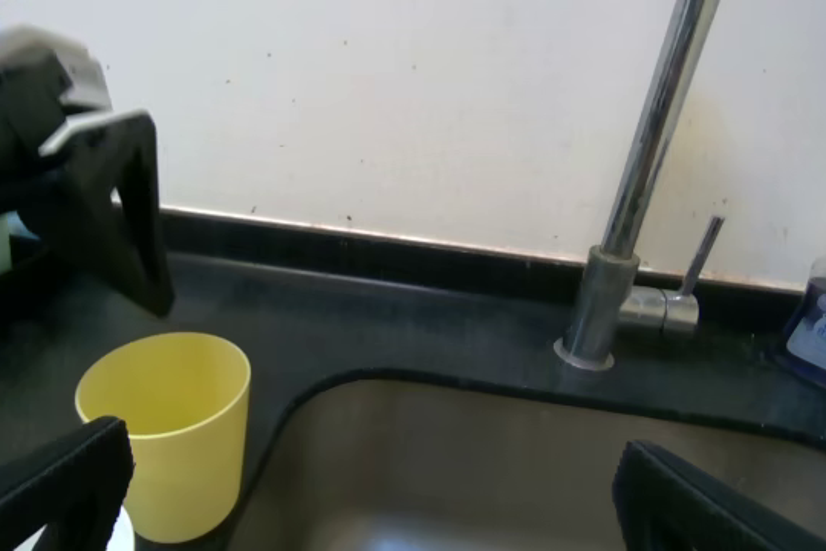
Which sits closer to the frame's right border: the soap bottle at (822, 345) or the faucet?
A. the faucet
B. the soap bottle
B
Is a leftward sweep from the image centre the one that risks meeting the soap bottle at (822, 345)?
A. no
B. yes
A
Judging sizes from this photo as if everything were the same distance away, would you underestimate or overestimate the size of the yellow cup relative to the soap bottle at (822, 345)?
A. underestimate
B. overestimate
B
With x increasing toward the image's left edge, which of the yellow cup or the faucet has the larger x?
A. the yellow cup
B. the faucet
A
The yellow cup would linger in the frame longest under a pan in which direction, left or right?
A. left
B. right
A
